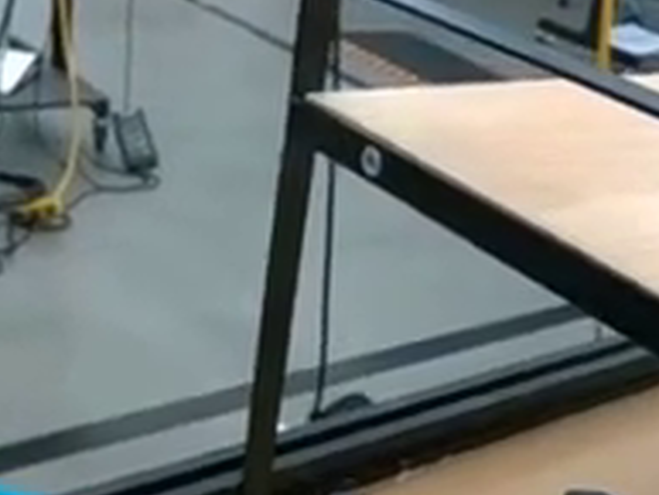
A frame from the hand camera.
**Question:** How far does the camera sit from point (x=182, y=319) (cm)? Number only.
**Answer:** 219.3

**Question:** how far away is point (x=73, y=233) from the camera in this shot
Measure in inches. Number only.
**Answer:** 97.1

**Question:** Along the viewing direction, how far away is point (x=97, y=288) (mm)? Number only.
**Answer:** 2253

